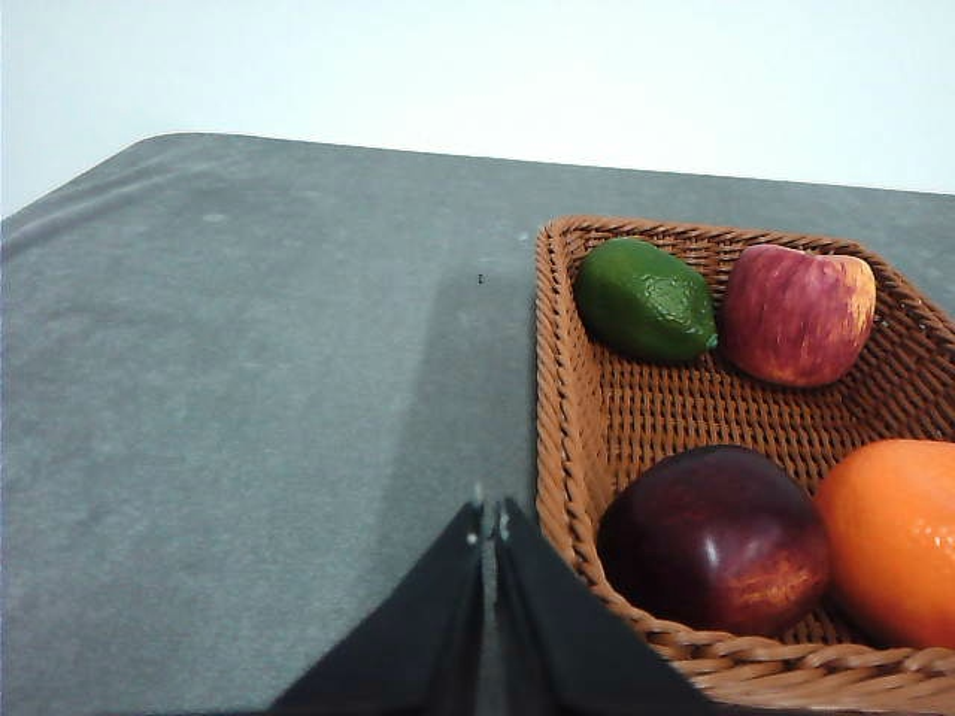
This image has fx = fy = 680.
**Question:** Hey, how wide's the green fruit?
[A] 20.8 inches [B] 9.9 inches [C] 4.8 inches [D] 2.3 inches
**Answer:** [D] 2.3 inches

**Question:** Give the true size of the green fruit along its longest axis.
[A] 5.9 inches [B] 3.2 inches
**Answer:** [B] 3.2 inches

